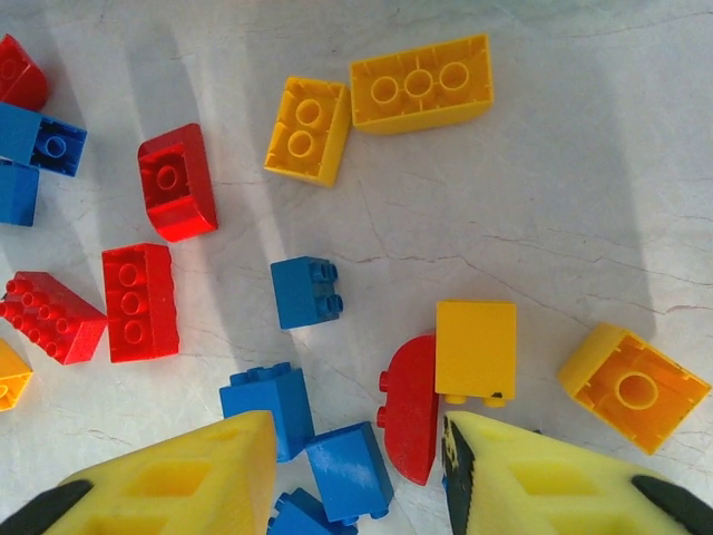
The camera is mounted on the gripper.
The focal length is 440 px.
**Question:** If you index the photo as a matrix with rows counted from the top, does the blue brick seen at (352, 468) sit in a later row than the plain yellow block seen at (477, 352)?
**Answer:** yes

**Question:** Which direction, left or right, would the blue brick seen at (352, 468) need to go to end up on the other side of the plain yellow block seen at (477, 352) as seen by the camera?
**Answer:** right

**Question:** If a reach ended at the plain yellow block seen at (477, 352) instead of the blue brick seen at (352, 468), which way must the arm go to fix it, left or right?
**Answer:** left

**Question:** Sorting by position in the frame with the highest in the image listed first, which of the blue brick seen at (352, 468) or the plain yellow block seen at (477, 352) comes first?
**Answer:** the plain yellow block

